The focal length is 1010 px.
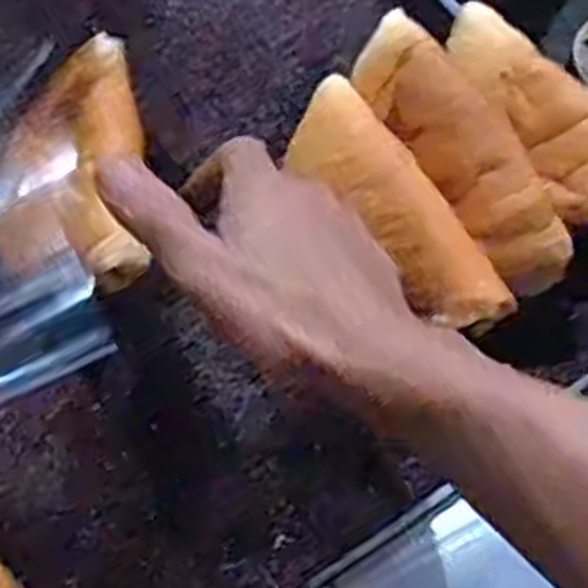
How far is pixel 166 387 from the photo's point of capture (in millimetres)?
492

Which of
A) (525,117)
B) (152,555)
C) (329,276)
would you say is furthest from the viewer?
(525,117)

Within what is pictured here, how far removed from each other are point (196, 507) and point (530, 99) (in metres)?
0.268

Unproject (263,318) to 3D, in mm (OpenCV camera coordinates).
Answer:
(-11, 9, 357)

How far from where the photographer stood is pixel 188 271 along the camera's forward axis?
36.5cm

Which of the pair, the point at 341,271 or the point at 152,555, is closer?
the point at 341,271

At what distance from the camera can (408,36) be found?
521 mm

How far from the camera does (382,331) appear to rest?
351 mm

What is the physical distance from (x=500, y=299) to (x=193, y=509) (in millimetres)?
178

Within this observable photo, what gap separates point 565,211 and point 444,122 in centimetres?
7.7

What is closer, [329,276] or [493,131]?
[329,276]

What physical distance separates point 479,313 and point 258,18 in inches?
8.91

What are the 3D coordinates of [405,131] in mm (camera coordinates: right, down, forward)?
(55, -82, 521)

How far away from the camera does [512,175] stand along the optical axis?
0.513 meters

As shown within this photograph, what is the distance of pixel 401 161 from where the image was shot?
0.503 metres

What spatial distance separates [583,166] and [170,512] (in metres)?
0.269

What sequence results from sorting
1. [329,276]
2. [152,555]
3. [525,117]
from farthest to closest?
[525,117] → [152,555] → [329,276]

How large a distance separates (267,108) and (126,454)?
20.9cm

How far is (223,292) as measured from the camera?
0.360 meters

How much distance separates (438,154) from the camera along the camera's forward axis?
0.519 m

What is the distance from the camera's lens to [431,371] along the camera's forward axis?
33.3cm

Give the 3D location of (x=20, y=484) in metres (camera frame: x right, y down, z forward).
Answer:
(-0.131, 0.092, 0.475)

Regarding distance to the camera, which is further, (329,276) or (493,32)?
(493,32)
